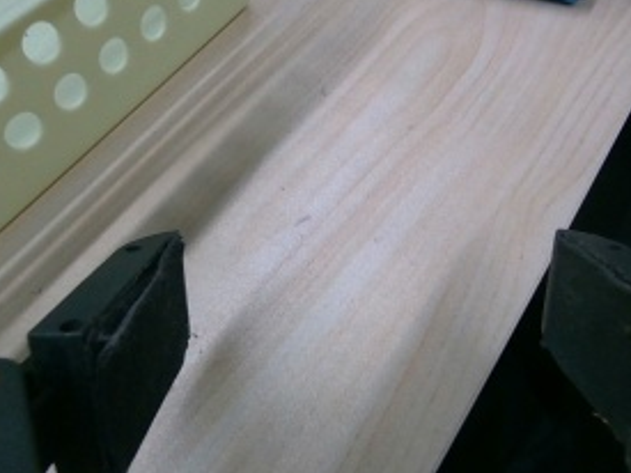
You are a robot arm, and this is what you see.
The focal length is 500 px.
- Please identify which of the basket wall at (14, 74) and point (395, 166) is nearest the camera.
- the basket wall at (14, 74)
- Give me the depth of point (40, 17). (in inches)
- 4.3 in
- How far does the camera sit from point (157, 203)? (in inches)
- 5.4 in
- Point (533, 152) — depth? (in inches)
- 5.6 in
